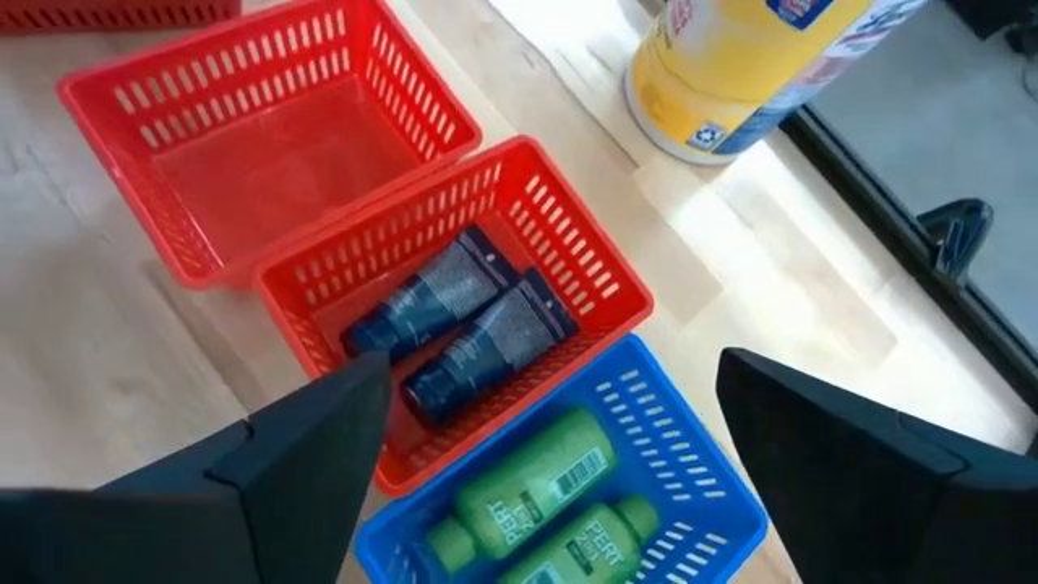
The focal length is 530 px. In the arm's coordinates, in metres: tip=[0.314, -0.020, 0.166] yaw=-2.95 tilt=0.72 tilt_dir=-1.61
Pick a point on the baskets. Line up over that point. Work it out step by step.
Baskets: pixel (545, 192)
Spot straight below the gripper: (484, 427)
Offset right in the image ≈ 0.033 m
Offset up in the image ≈ 0.123 m
Image right, in the arm's axes = (cos(yaw), sin(yaw)) = (cos(-2.95), sin(-2.95)) = (-0.982, -0.190)
Image up, in the arm's axes = (-sin(yaw), cos(yaw)) = (0.190, -0.982)
Move = offset right × image right + offset up × image up = 0.033 × (-0.982, -0.190) + 0.123 × (0.190, -0.982) = (-0.009, -0.127) m
New position = tip + move = (0.314, -0.020) + (-0.009, -0.127) = (0.305, -0.147) m
Length of the move = √((-0.009)² + (-0.127)²) = 0.127 m
Already lined up (within 0.02 m)? 0.127 ≥ 0.02, so no
